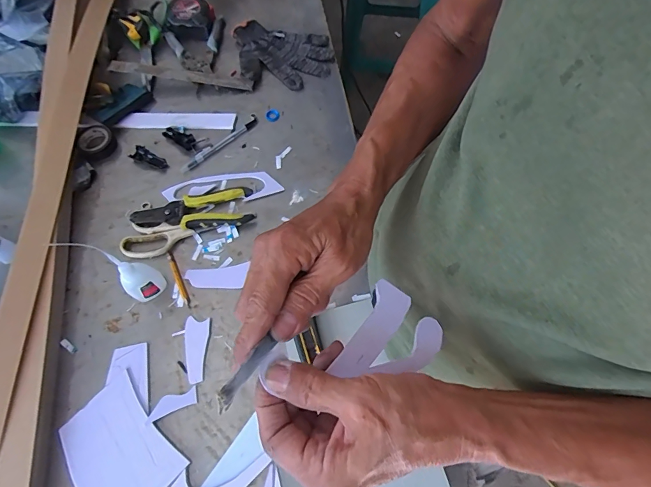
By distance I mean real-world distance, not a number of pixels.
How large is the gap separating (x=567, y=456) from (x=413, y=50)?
1.148 ft

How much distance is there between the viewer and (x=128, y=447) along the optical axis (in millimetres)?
442

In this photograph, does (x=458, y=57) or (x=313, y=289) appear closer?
(x=313, y=289)

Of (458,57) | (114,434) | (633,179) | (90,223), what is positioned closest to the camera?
(633,179)

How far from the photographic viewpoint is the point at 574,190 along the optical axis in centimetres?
20.9

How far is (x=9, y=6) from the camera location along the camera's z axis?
708mm

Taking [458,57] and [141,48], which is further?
[141,48]

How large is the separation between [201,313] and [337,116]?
387mm

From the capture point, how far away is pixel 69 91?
65.3cm

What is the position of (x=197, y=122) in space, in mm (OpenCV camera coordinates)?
(-217, -206, 654)

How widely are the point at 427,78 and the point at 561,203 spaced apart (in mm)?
188

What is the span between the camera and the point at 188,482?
1.404 feet

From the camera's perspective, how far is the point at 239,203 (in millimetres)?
584

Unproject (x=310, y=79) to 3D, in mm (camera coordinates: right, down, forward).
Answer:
(-27, -296, 695)

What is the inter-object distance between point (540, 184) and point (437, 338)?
130mm

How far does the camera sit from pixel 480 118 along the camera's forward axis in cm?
26.3

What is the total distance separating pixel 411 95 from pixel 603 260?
0.21 meters

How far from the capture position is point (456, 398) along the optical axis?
0.763 feet

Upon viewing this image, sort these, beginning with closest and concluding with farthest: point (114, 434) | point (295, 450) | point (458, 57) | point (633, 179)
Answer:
point (633, 179) → point (295, 450) → point (458, 57) → point (114, 434)

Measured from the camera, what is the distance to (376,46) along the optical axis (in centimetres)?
180.1

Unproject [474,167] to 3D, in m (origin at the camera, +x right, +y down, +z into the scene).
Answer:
(0.106, -0.054, 0.274)

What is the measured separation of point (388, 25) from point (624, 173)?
190.7cm
